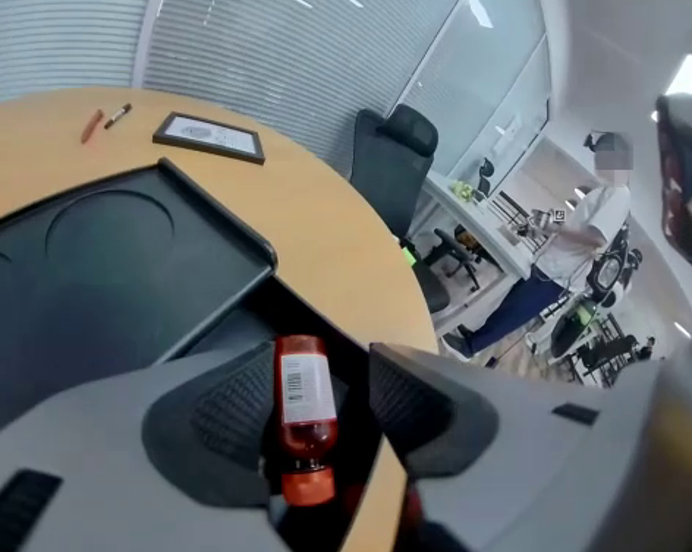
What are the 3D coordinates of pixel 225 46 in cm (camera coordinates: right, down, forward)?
(-36.0, -70.3, 39.5)

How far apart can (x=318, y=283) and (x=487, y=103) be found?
6.409ft

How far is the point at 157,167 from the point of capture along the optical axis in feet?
0.431

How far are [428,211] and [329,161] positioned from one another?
1.451 m

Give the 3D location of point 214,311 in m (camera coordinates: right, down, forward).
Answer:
(-0.071, 0.021, 0.109)

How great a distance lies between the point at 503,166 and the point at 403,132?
2.259 metres

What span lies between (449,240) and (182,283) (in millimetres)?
1103

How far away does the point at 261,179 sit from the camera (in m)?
0.331

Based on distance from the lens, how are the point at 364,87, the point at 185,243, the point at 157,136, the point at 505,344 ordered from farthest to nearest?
the point at 505,344
the point at 364,87
the point at 157,136
the point at 185,243

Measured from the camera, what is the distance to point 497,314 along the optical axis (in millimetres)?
1229

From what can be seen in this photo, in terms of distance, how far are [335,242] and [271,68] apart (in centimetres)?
73.2

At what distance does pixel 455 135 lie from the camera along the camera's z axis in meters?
1.368

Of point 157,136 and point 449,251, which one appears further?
point 449,251

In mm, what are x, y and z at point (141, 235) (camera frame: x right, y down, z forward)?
(-128, -21, 103)

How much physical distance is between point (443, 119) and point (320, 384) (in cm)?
162.2

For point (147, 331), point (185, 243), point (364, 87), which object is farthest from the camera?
point (364, 87)

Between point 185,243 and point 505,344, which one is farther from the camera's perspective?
point 505,344

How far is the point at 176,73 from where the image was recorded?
38.5 centimetres

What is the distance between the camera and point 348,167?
3.752 ft

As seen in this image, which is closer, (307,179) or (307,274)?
(307,274)

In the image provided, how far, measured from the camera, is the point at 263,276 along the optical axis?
0.138 m

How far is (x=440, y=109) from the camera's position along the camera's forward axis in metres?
1.079

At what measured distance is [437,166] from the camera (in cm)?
157.4
